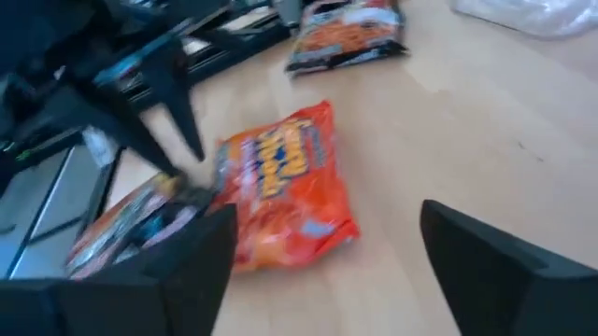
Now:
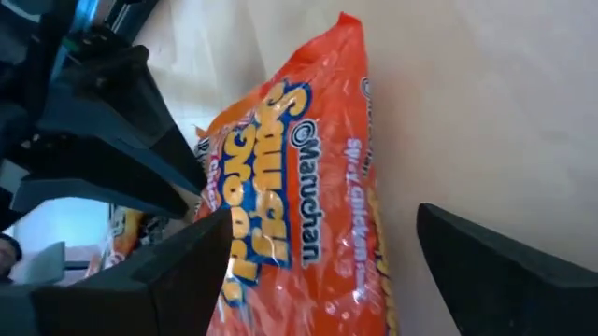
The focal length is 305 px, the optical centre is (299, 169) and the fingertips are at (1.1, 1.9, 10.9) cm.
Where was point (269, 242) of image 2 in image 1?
[294, 169]
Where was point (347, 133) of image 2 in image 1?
[330, 134]
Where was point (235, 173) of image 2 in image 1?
[267, 147]
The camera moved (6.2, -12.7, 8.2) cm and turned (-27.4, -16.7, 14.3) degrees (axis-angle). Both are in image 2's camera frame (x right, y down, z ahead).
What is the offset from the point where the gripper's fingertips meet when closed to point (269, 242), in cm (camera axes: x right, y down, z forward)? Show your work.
Match in image 1: (294, 169)
Lens distortion: small
Without the rotation = (294, 169) rotated by (27.4, 16.7, -14.3) degrees = (371, -3)
Parallax in y = -3 - 242 = -245 px
Pixels from centre = -3 - 169 = -172 px
Depth = (focal length * move down - pixels from centre * move ahead) / parallax = (305 * (-12.7) - (-172) * 8.2) / (-245) = (-3873.5 - (-1410.4)) / (-245) = -2463.1 / (-245) = 10.1 cm
Right of the camera = (x - centre x) * depth / focal length = (269 - 299) * 10.1 / 305 = -1.0 cm
Down from the camera = (y - centre y) * depth / focal length = (242 - 169) * 10.1 / 305 = 2.4 cm
Offset = (right, down, depth) - fingertips = (-1.0, 2.4, 10.1) - (1.1, 1.9, 10.9) = (-2.1, 0.5, -0.8) cm
Between the fingers? maybe
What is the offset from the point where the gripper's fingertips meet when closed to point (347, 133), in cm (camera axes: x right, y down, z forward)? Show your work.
Match in image 1: (330, 134)
Lens distortion: small
Without the rotation = (330, 134) rotated by (27.4, 16.7, -14.3) degrees = (409, -69)
Parallax in y = -69 - 133 = -202 px
Pixels from centre = -69 - 169 = -238 px
Depth = (focal length * move down - pixels from centre * move ahead) / parallax = (305 * (-12.7) - (-238) * 8.2) / (-202) = (-3873.5 - (-1951.6)) / (-202) = -1921.9 / (-202) = 9.5 cm
Right of the camera = (x - centre x) * depth / focal length = (347 - 299) * 9.5 / 305 = 1.5 cm
Down from the camera = (y - centre y) * depth / focal length = (133 - 169) * 9.5 / 305 = -1.1 cm
Offset = (right, down, depth) - fingertips = (1.5, -1.1, 9.5) - (1.1, 1.9, 10.9) = (0.4, -3.0, -1.4) cm
Between the fingers? no
